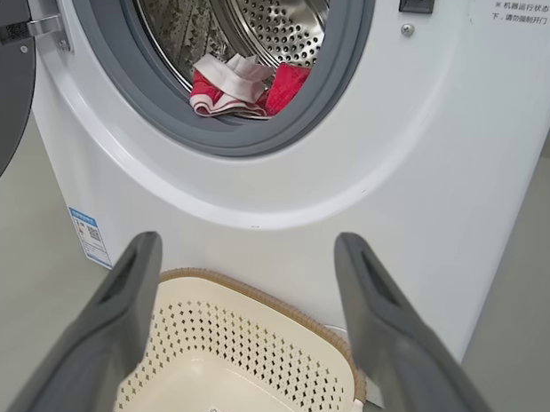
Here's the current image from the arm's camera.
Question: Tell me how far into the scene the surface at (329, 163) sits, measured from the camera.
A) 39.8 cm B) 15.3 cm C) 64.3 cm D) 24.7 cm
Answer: A

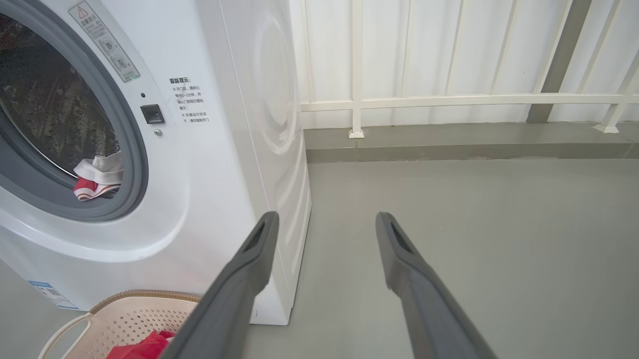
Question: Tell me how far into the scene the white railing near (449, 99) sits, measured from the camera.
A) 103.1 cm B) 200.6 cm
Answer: A

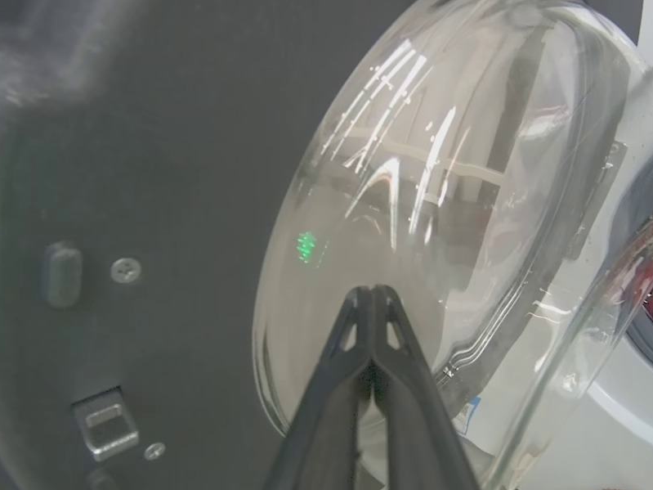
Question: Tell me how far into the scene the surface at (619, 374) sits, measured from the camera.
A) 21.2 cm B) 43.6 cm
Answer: B

